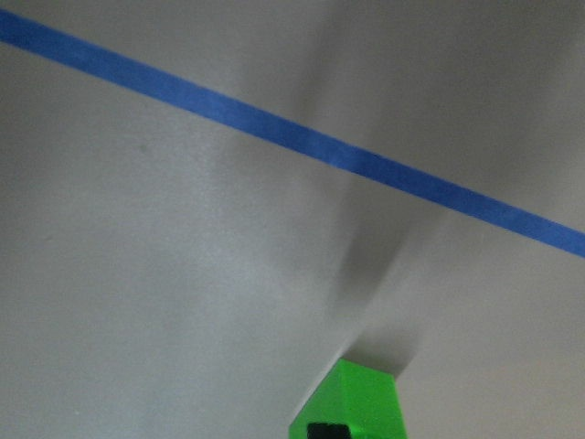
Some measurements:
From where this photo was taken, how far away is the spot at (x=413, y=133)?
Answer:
0.154 metres
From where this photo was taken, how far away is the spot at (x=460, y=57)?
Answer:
0.141 metres
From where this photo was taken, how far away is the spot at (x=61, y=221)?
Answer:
0.171 metres
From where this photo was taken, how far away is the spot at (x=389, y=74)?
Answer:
0.144 metres
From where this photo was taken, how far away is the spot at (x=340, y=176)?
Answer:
0.162 metres
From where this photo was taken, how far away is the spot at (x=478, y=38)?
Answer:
0.138 metres
